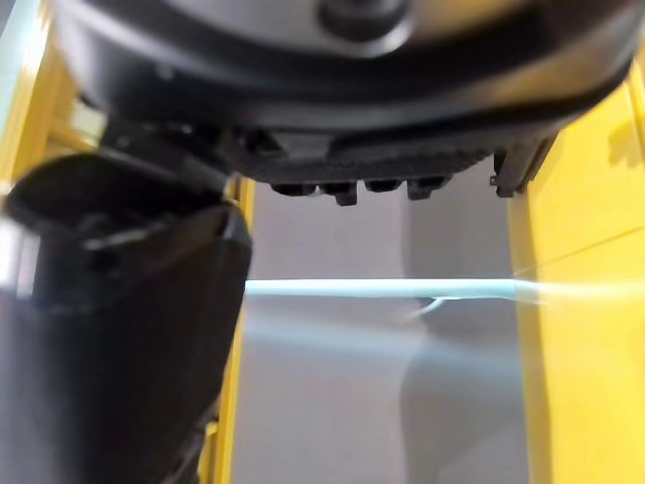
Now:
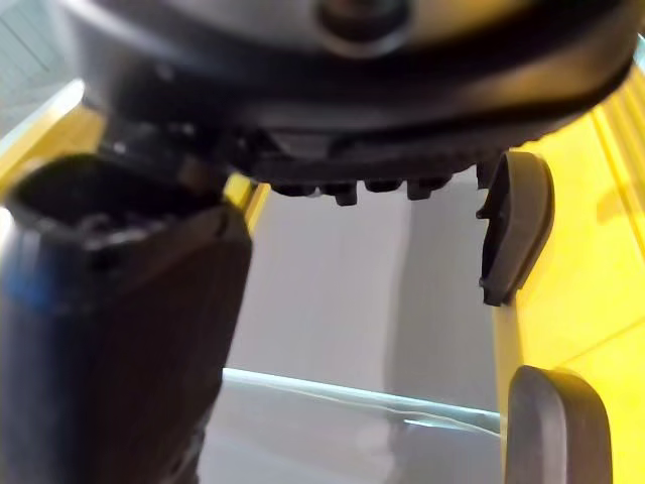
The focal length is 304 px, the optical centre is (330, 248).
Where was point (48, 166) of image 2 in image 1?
on the gripper
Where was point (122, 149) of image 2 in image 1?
on the gripper
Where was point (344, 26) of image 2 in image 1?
on the gripper
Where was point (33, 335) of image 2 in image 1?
on the gripper
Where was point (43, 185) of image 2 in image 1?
on the gripper
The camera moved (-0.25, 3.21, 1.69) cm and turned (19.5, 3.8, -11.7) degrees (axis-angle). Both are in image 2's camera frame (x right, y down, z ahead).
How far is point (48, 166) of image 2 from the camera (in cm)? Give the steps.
Same point in image 1: it moves with the camera, so can't triangulate
Depth ≈ 5.5 cm
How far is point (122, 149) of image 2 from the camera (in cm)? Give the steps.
Same point in image 1: it moves with the camera, so can't triangulate
Depth ≈ 5.9 cm
